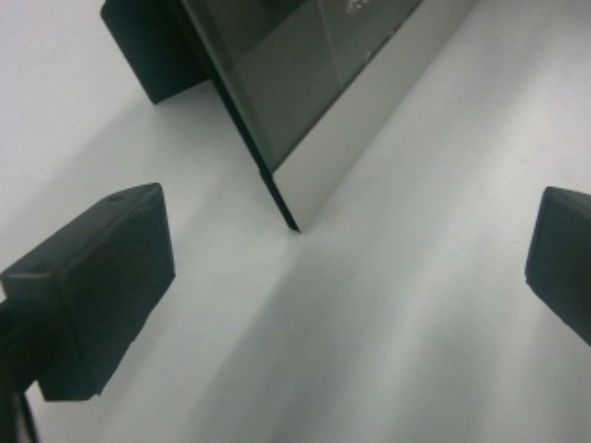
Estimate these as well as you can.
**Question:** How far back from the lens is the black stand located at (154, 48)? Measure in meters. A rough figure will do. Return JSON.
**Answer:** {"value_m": 0.16}

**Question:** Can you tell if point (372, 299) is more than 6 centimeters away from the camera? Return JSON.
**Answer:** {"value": true}

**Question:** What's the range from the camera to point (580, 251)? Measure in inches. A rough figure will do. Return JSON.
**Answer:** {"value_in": 3}

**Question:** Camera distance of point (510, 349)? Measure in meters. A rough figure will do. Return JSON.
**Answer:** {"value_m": 0.11}

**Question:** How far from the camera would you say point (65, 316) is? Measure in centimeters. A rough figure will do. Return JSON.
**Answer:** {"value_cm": 6}

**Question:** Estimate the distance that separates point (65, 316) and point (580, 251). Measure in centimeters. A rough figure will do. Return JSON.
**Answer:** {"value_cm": 9}

